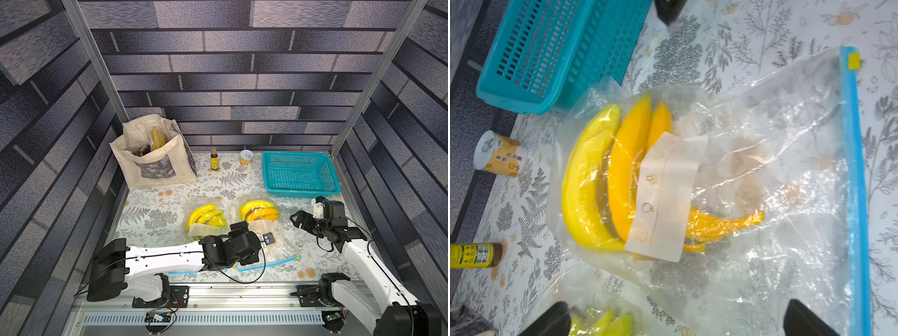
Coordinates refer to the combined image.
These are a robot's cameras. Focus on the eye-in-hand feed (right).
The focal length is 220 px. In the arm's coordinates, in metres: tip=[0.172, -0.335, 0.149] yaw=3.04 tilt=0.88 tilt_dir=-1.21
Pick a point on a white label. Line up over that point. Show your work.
White label: at (662, 198)
Where the gripper would land: (743, 280)
Offset right in the image ≈ -0.054 m
Offset up in the image ≈ 0.070 m
Image right, in the arm's axes = (cos(yaw), sin(yaw)) = (cos(3.04), sin(3.04)) = (-0.995, 0.101)
Image up, in the arm's axes = (-sin(yaw), cos(yaw)) = (-0.101, -0.995)
Move = offset right × image right + offset up × image up = -0.054 × (-0.995, 0.101) + 0.070 × (-0.101, -0.995) = (0.047, -0.075) m
New position = tip + move = (0.172, -0.335) + (0.047, -0.075) = (0.219, -0.410) m
Length of the move = √(0.047² + (-0.075)²) = 0.089 m
Already lined up (within 0.02 m)? 0.089 ≥ 0.02, so no
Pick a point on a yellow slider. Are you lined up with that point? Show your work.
Yellow slider: at (853, 61)
Where the gripper would land: (743, 280)
Offset right in the image ≈ 0.116 m
Offset up in the image ≈ 0.175 m
Image right, in the arm's axes = (cos(yaw), sin(yaw)) = (cos(3.04), sin(3.04)) = (-0.995, 0.101)
Image up, in the arm's axes = (-sin(yaw), cos(yaw)) = (-0.101, -0.995)
Move = offset right × image right + offset up × image up = 0.116 × (-0.995, 0.101) + 0.175 × (-0.101, -0.995) = (-0.133, -0.162) m
New position = tip + move = (0.172, -0.335) + (-0.133, -0.162) = (0.039, -0.497) m
Length of the move = √((-0.133)² + (-0.162)²) = 0.210 m
Lined up (within 0.02 m)? 0.210 ≥ 0.02, so no
